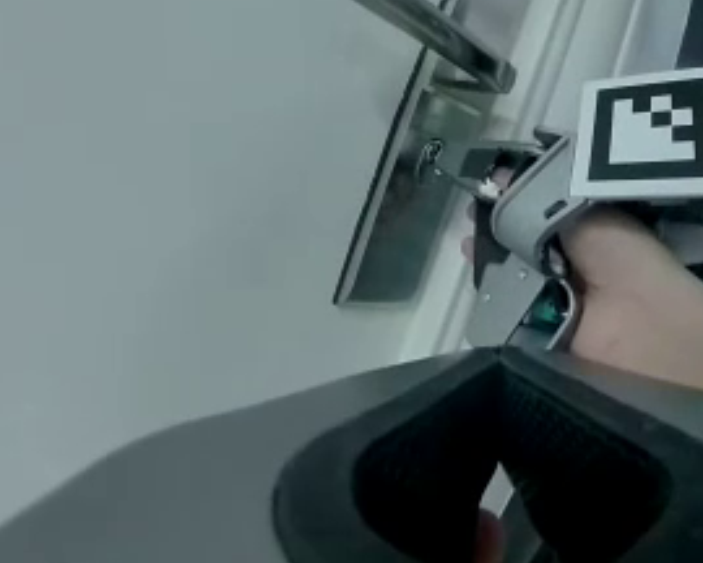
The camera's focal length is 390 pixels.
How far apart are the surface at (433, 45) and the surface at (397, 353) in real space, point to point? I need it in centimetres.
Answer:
around 26.5 cm
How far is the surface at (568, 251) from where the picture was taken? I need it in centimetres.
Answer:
around 15.2 cm
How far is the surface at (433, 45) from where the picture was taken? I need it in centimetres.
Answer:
around 19.8 cm
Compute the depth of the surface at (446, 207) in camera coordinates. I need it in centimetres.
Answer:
around 31.6 cm
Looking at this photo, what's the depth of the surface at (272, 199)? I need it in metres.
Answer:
around 0.261 m
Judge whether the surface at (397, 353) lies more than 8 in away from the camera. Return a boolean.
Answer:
true
